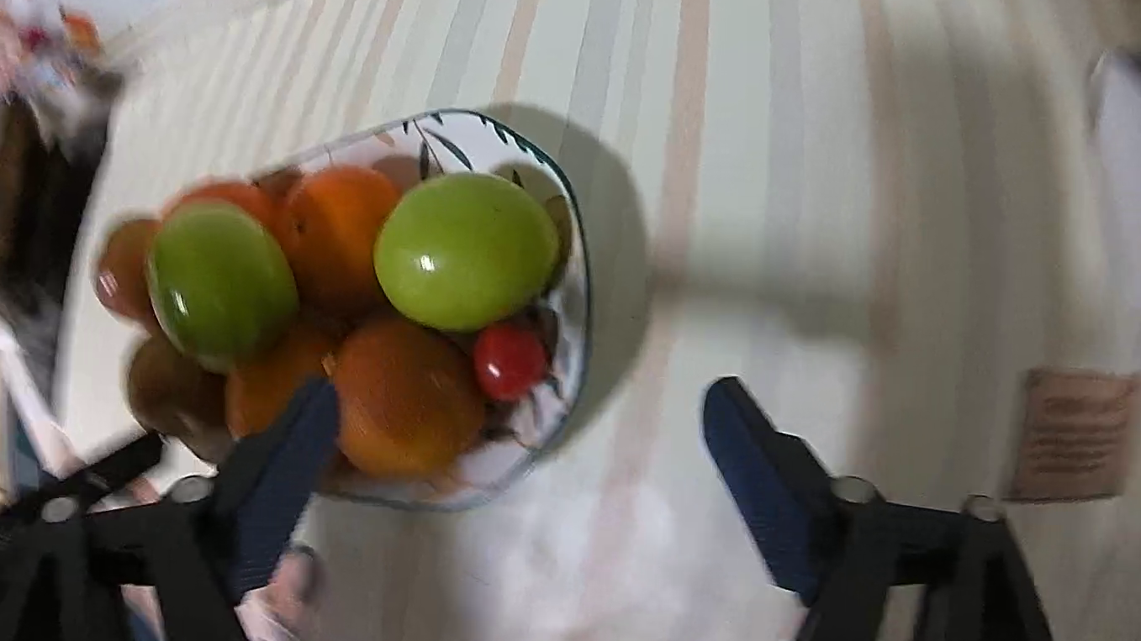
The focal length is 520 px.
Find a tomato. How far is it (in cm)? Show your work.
Pixel: (511, 359)
Opposite edges: (501, 322), (520, 398)
Apparent span = sqrt((520 - 501)**2 + (398 - 322)**2) = 78 px
Physical span ~ 2.6 cm
Depth = focal length * physical span / apparent span = 520 * 2.6 / 78 = 17.3 cm
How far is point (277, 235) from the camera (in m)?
0.190
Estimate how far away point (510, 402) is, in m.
0.173
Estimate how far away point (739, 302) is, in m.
0.165
